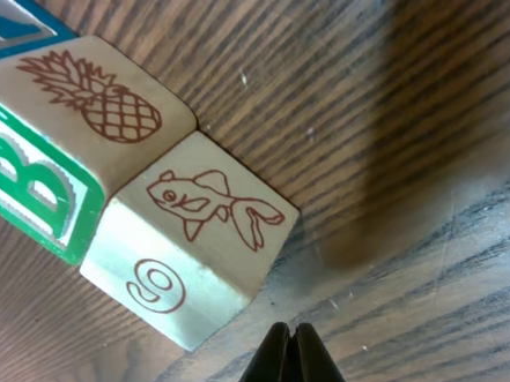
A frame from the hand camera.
- the goldfish-printed cream block seen at [197, 224] breadth: 0.030 metres
- distance camera to the goldfish-printed cream block seen at [197, 224]: 0.070 metres
